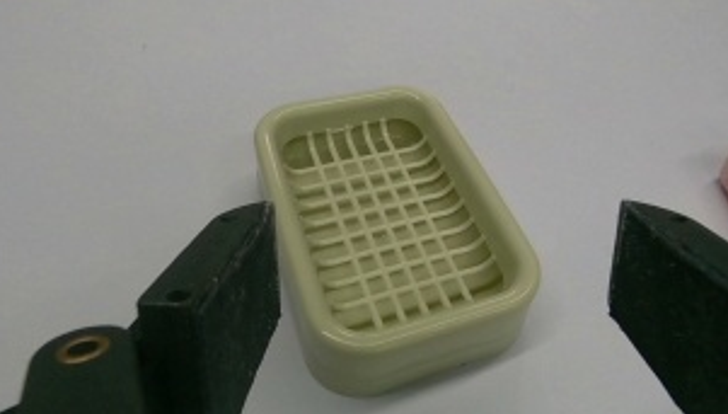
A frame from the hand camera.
Q1. which one closer to camera, the surface at [547, 71] or the surface at [13, 253]?
A1. the surface at [13, 253]

Q2. How far is the surface at [518, 269] from me, looking through this camera?
A2. 184 mm

Q3. What's the distance to the surface at [42, 197] from the camera position?
A3. 237 mm

Q4. Where along the depth axis is the surface at [267, 226], counting from the camera?
A4. 95 mm

Q5. Which object has the greater depth, the surface at [334, 352] or the surface at [342, 163]?
A5. the surface at [342, 163]

